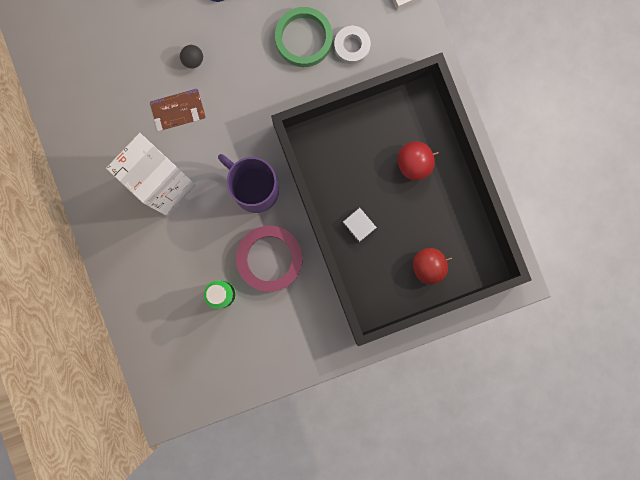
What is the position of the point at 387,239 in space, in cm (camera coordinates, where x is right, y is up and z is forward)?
(11.5, 0.1, 144.0)

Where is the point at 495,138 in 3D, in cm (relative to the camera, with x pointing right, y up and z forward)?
(45.8, 26.5, 220.9)

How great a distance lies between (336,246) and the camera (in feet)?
4.72

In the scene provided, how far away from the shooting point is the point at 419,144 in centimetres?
139.7

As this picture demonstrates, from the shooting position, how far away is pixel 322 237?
4.486 ft

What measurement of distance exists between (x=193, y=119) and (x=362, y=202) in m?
0.32

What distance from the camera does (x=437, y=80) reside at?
1.43m

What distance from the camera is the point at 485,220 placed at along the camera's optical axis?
4.736 feet

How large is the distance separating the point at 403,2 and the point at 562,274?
101.4 cm

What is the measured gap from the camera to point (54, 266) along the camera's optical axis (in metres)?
1.26

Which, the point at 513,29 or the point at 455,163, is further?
the point at 513,29

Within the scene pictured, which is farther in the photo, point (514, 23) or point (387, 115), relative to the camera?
point (514, 23)

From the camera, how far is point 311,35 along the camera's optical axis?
4.807 ft

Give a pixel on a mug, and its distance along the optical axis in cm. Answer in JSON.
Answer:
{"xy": [251, 183], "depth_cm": 144.4}

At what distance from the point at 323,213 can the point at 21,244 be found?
0.51m

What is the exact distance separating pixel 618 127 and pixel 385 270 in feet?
3.55

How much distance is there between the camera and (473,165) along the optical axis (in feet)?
4.61
